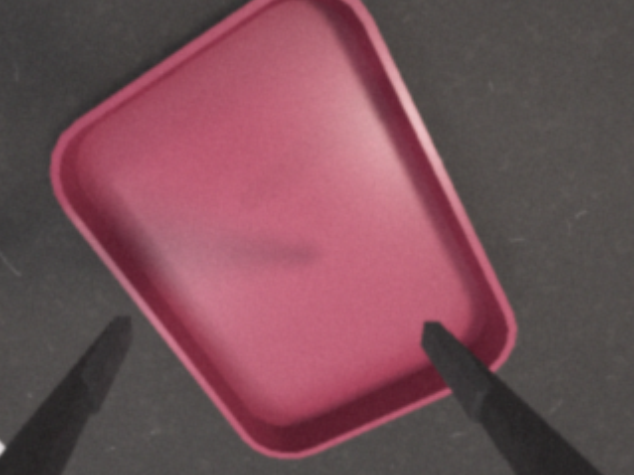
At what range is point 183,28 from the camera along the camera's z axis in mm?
148

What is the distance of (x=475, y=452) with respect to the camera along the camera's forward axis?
0.279 m

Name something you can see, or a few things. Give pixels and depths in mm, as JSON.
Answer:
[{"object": "tray", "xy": [285, 221], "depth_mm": 191}]

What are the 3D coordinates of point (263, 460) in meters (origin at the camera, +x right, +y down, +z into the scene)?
(-0.040, 0.141, 0.255)

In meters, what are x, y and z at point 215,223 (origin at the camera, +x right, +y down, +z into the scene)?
(-0.055, -0.008, 0.184)

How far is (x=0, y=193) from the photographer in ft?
0.519

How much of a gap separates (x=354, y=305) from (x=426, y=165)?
8.4 cm

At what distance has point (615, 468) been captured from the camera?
0.302m

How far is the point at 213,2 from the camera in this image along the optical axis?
5.78 inches

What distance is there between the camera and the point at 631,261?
0.787ft

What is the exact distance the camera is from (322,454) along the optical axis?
26.1cm

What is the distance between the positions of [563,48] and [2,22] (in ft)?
0.838

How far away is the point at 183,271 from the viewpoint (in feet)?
0.626
